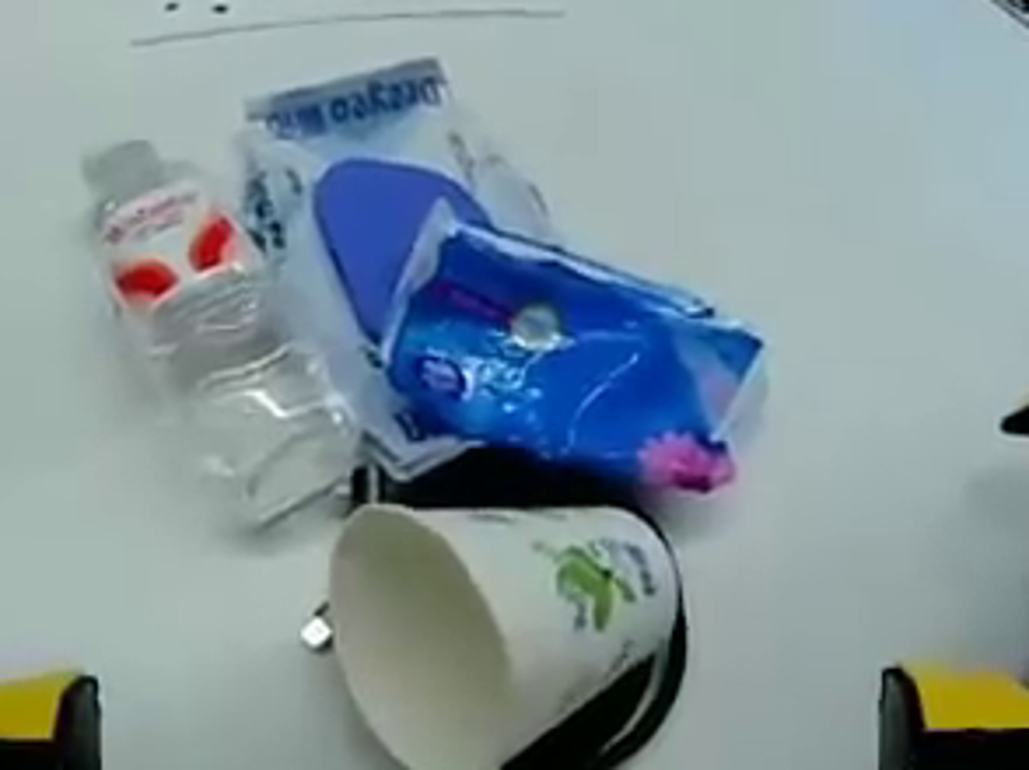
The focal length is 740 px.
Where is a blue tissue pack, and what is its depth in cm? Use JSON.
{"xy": [533, 348], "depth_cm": 26.5}
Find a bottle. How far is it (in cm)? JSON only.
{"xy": [253, 400], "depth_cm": 22.2}
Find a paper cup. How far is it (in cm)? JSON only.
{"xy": [488, 624], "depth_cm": 15.1}
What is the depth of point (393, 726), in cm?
17.5
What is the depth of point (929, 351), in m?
0.360
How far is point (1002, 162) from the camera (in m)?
0.538
